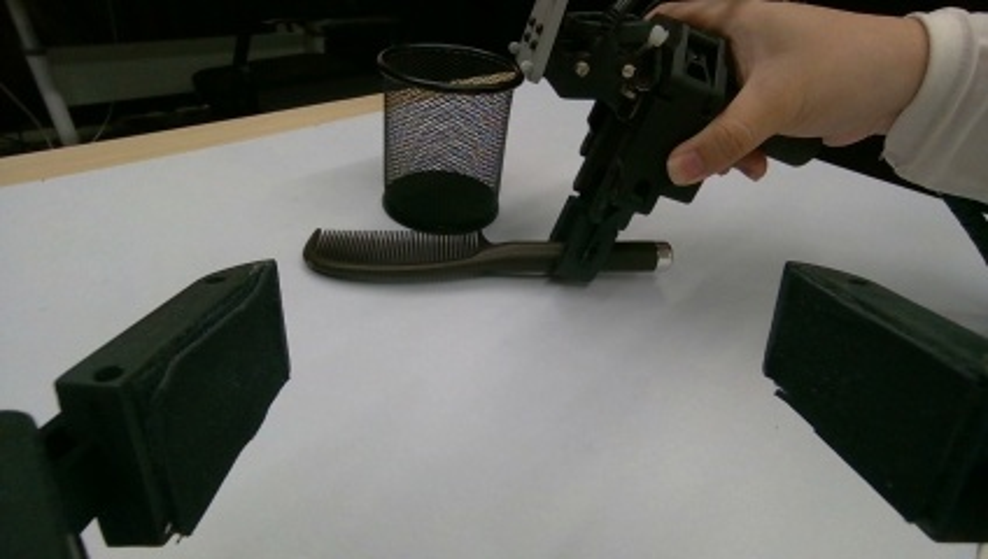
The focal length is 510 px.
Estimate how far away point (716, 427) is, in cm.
23.8
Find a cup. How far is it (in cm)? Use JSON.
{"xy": [422, 96], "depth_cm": 28.2}
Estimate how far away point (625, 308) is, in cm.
30.0
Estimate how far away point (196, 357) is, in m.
0.065
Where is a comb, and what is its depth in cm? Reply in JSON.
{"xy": [350, 255], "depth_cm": 29.8}
